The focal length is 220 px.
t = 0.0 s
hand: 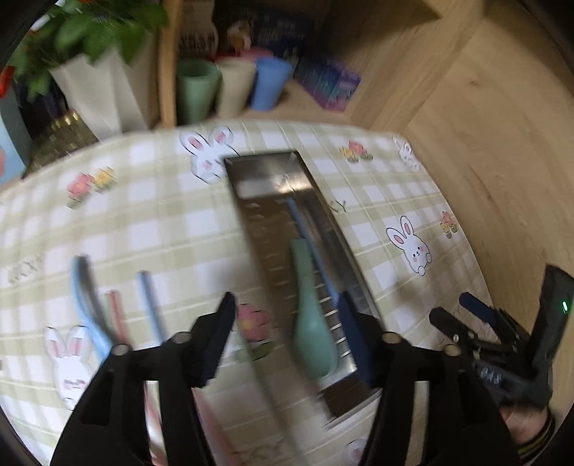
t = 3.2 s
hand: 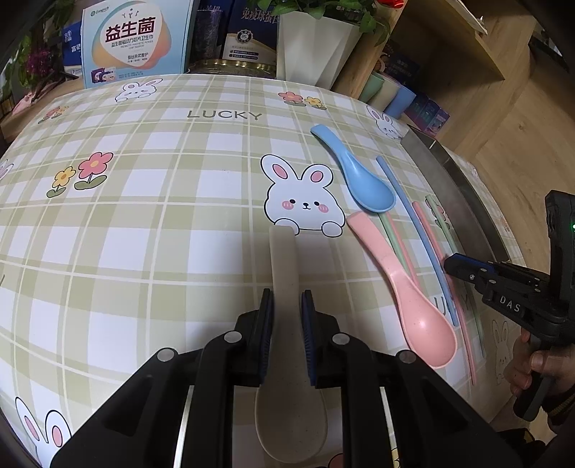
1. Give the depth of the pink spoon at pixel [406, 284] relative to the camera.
approximately 5.7 in
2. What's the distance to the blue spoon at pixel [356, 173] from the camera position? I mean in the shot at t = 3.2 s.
approximately 8.2 in
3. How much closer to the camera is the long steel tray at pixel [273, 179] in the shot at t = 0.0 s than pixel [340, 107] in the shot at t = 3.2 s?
2.2 in
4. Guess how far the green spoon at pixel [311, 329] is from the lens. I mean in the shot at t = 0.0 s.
approximately 7.6 in
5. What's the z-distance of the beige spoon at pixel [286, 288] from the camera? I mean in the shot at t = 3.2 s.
approximately 5.0 in
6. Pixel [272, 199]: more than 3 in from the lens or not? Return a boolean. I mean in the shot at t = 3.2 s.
true
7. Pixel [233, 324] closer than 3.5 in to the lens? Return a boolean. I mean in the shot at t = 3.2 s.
false
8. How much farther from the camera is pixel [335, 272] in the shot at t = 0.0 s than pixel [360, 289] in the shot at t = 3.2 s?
3.5 in
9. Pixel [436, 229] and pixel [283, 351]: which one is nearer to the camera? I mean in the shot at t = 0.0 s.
pixel [283, 351]
